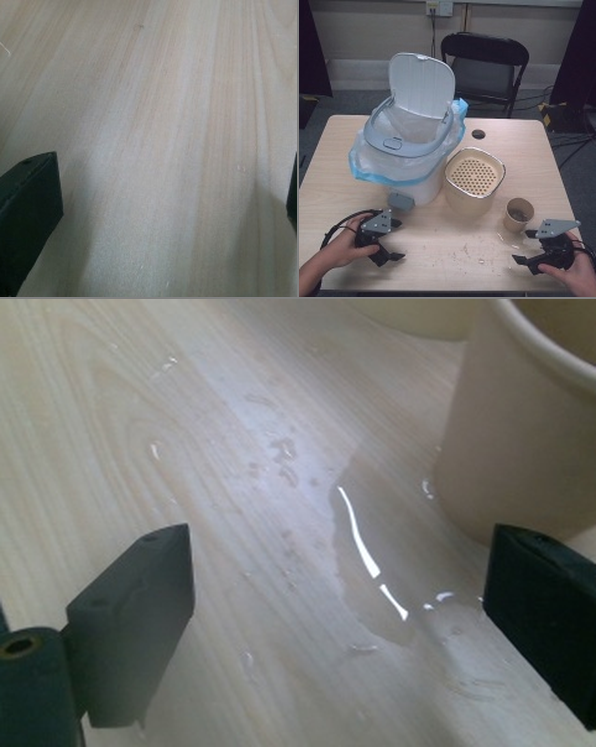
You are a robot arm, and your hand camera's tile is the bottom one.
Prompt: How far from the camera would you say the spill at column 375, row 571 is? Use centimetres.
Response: 14.1

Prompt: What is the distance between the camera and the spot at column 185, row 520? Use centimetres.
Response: 15.2

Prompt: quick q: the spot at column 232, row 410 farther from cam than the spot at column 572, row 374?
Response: Yes.

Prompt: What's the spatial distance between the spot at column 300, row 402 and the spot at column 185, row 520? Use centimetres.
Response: 7.0

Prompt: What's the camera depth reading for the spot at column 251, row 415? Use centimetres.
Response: 17.1

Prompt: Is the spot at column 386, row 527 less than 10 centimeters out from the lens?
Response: No.

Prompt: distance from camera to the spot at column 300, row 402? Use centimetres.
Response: 17.3

